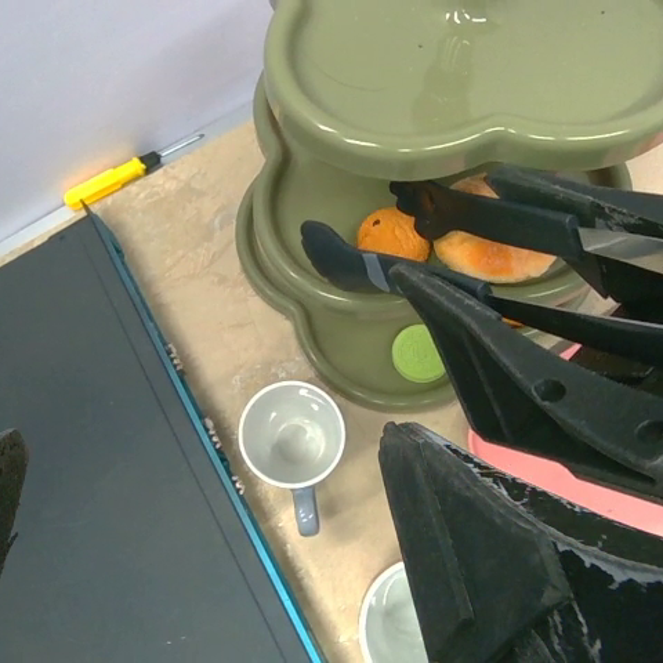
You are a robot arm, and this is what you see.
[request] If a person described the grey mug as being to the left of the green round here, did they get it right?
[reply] yes
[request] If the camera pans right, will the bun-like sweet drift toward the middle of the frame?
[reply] yes
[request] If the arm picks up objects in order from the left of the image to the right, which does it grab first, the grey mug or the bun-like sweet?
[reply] the grey mug
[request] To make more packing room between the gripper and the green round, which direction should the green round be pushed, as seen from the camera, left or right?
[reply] right
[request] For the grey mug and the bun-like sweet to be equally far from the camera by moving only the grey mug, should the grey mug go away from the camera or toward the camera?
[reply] toward the camera
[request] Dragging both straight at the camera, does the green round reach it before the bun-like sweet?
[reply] no
